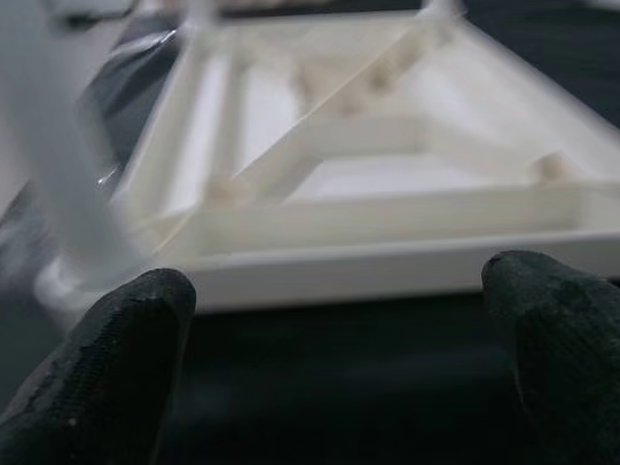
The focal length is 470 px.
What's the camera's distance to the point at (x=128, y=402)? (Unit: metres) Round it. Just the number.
0.07
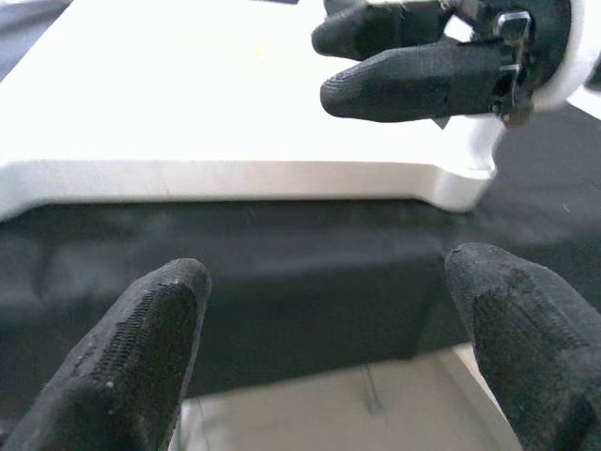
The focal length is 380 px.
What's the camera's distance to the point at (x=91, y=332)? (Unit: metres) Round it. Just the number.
0.07
